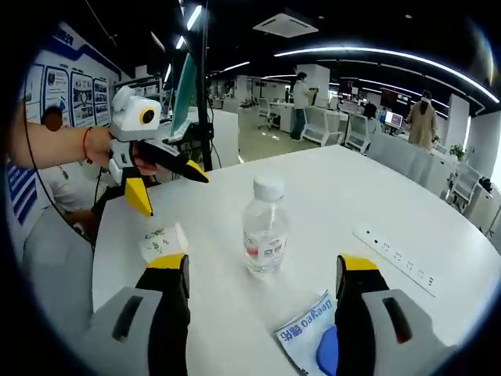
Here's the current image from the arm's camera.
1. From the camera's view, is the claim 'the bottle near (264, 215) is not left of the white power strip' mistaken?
Yes.
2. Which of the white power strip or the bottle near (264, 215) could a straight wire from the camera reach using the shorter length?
The bottle.
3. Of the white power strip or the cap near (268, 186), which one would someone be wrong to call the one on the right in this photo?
The cap.
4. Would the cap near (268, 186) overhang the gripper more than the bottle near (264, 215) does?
No.
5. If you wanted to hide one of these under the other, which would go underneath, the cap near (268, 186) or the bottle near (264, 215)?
The cap.
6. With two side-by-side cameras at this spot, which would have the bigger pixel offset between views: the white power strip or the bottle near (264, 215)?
The bottle.
